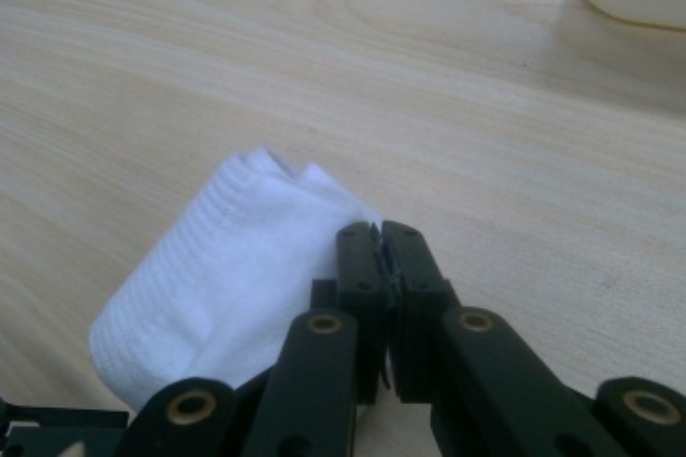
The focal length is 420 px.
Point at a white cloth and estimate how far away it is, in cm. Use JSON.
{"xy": [195, 318], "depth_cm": 9.0}
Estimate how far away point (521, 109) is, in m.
0.137
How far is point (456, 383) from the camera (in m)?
0.061
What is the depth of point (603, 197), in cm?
12.1
